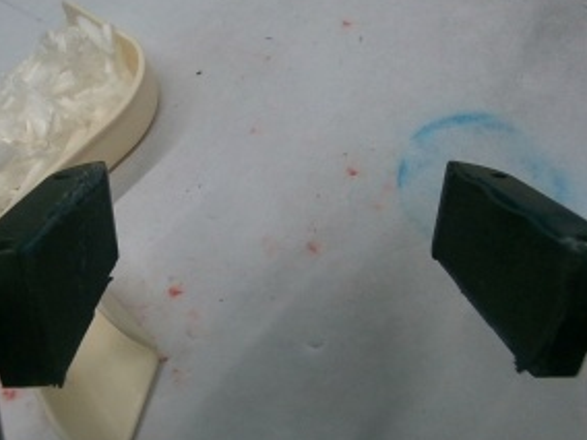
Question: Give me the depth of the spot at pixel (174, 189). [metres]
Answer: approximately 0.161 metres

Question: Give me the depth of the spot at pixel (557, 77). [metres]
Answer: approximately 0.152 metres

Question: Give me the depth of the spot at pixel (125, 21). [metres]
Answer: approximately 0.218 metres

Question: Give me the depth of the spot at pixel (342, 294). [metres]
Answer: approximately 0.131 metres

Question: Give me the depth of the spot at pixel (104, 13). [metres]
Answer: approximately 0.225 metres

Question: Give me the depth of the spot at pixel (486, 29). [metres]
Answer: approximately 0.168 metres

